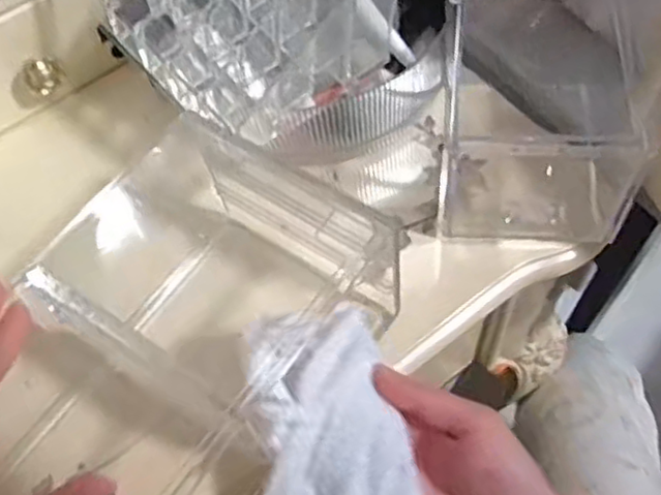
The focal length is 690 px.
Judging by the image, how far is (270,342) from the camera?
0.346m

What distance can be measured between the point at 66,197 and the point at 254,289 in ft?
0.517

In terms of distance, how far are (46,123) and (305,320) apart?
28.3 cm

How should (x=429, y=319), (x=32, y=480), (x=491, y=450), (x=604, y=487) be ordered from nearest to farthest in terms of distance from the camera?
(x=491, y=450) → (x=32, y=480) → (x=429, y=319) → (x=604, y=487)

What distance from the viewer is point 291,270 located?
0.438m

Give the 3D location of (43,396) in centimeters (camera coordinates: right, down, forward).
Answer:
(-16.7, 8.8, 41.6)

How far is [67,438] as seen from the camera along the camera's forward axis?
0.400 m

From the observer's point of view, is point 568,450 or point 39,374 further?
point 568,450

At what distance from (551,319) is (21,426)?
0.433 meters

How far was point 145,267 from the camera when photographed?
469 mm

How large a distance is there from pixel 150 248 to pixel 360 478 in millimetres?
223

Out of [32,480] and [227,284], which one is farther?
[227,284]

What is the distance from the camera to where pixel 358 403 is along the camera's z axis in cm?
33.7

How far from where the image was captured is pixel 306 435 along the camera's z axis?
0.331 metres

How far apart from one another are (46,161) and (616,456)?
0.535m

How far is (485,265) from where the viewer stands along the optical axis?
1.427 feet

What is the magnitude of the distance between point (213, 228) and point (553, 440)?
0.391 meters

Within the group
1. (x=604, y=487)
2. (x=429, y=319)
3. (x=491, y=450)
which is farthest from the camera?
(x=604, y=487)

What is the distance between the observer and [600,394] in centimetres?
66.3

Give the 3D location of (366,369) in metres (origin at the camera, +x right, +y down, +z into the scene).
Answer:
(0.019, 0.062, 0.343)

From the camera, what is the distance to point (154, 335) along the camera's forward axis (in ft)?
1.383

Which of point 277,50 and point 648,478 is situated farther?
point 648,478

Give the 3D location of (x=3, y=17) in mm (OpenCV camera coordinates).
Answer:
(-205, -144, 468)
